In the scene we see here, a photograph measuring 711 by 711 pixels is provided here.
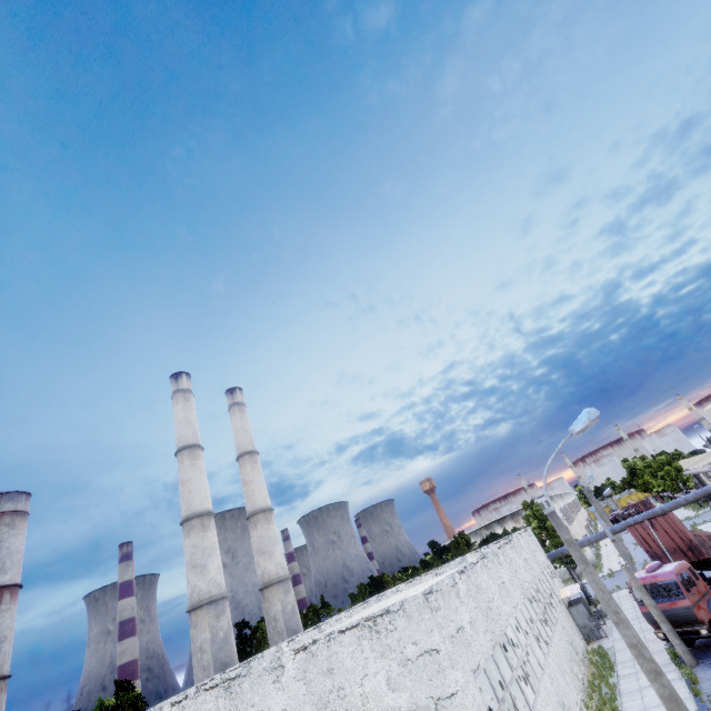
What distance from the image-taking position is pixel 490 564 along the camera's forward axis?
19344 mm

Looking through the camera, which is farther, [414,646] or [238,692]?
[238,692]

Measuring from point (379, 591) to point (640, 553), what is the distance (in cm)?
3359

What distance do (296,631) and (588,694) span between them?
2072cm

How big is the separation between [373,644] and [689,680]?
15.8m

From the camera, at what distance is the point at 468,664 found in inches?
476

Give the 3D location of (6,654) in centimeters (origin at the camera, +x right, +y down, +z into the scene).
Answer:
(-4727, 4050, 4809)

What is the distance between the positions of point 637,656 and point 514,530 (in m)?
36.0

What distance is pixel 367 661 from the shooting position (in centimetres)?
1266

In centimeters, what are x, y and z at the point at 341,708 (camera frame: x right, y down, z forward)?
(-49, 1256, 1266)

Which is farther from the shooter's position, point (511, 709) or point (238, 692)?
point (511, 709)

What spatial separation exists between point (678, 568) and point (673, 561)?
331 centimetres

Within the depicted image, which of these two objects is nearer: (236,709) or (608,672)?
(236,709)

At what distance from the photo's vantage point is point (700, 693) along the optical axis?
15.5 meters

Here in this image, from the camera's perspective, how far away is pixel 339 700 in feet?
41.9

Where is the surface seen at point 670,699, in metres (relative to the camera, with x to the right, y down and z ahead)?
(6.32, 6.90, 7.13)

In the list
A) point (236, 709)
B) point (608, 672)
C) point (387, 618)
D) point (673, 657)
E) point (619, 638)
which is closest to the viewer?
point (387, 618)

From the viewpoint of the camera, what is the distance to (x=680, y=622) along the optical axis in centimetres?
1838

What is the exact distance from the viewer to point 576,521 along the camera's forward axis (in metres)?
61.8

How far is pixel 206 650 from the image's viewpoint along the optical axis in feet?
78.4

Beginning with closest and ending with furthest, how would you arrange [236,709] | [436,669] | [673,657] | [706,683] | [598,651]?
[436,669], [236,709], [706,683], [673,657], [598,651]

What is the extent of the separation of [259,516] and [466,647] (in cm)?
2564

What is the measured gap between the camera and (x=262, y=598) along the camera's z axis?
30766 millimetres
